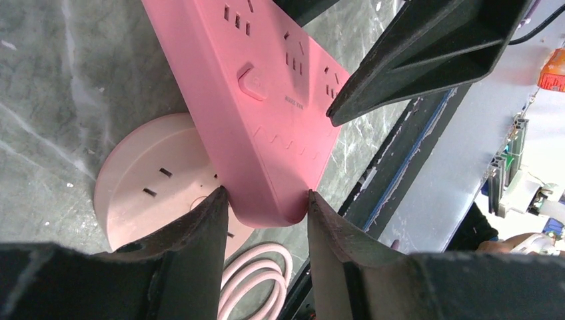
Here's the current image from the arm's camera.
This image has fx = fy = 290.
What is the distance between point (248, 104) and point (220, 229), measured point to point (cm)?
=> 5.4 cm
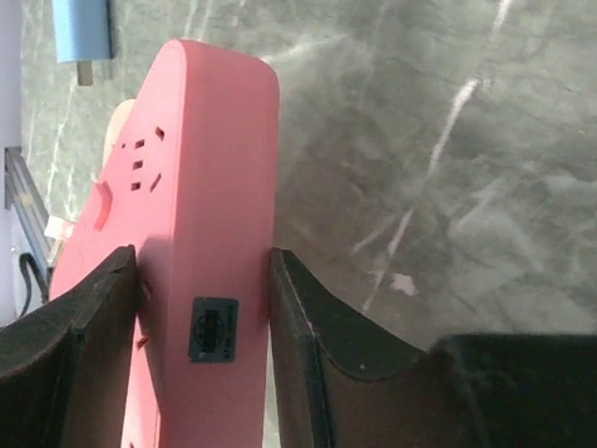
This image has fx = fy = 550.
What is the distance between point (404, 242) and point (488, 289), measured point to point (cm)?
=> 2.9 cm
